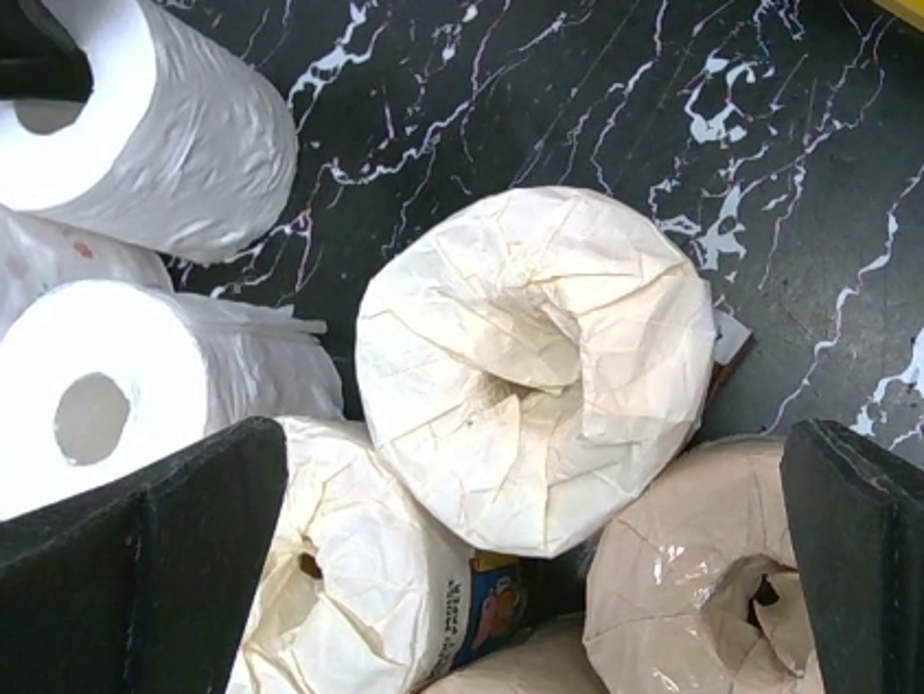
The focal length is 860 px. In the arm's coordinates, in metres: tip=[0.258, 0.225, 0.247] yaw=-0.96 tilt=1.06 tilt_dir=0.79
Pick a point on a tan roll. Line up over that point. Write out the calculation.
Tan roll: pixel (725, 688)
Where the gripper would land: (653, 448)
Gap right in the picture ~ 0.018 m
Gap up in the picture ~ -0.069 m
Picture right, in the arm's axes = (cos(yaw), sin(yaw)) = (cos(-0.96), sin(-0.96)) = (0.574, -0.819)
Picture up, in the arm's axes = (-sin(yaw), cos(yaw)) = (0.819, 0.574)
Move = gap right * picture right + gap up * picture up = 0.018 * (0.574, -0.819) + (-0.069) * (0.819, 0.574) = (-0.046, -0.054) m
New position = tip + move = (0.258, 0.225) + (-0.046, -0.054) = (0.212, 0.171) m
Distance to move = sqrt((-0.046)**2 + (-0.054)**2) = 0.071 m
Lined up already (within 0.02 m)? 0.071 >= 0.02, so no
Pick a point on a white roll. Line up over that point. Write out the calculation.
White roll: pixel (112, 373)
Where the gripper would land: (653, 448)
Gap right in the picture ~ -0.214 m
Gap up in the picture ~ 0.030 m
Picture right, in the arm's axes = (cos(yaw), sin(yaw)) = (cos(-0.96), sin(-0.96)) = (0.574, -0.819)
Picture up, in the arm's axes = (-sin(yaw), cos(yaw)) = (0.819, 0.574)
Move = gap right * picture right + gap up * picture up = -0.214 * (0.574, -0.819) + 0.030 * (0.819, 0.574) = (-0.098, 0.192) m
New position = tip + move = (0.258, 0.225) + (-0.098, 0.192) = (0.160, 0.417) m
Distance to move = sqrt((-0.098)**2 + 0.192**2) = 0.216 m
Lined up already (within 0.02 m)? 0.216 >= 0.02, so no
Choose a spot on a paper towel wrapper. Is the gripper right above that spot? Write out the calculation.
Paper towel wrapper: pixel (176, 158)
Where the gripper would land: (653, 448)
Gap right in the picture ~ -0.208 m
Gap up in the picture ~ 0.122 m
Picture right, in the arm's axes = (cos(yaw), sin(yaw)) = (cos(-0.96), sin(-0.96)) = (0.574, -0.819)
Picture up, in the arm's axes = (-sin(yaw), cos(yaw)) = (0.819, 0.574)
Move = gap right * picture right + gap up * picture up = -0.208 * (0.574, -0.819) + 0.122 * (0.819, 0.574) = (-0.019, 0.240) m
New position = tip + move = (0.258, 0.225) + (-0.019, 0.240) = (0.239, 0.465) m
Distance to move = sqrt((-0.019)**2 + 0.240**2) = 0.241 m
Lined up (within 0.02 m)? 0.241 >= 0.02, so no
